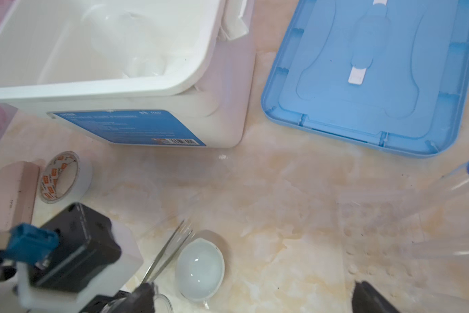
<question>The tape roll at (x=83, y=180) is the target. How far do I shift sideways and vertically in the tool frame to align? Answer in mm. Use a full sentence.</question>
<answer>The alignment correction needed for the tape roll at (x=83, y=180) in the gripper frame is 283 millimetres left and 109 millimetres down.</answer>
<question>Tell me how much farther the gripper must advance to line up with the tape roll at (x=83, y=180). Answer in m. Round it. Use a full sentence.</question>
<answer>The along-axis distance from the fingertips to the tape roll at (x=83, y=180) works out to 0.28 metres.</answer>
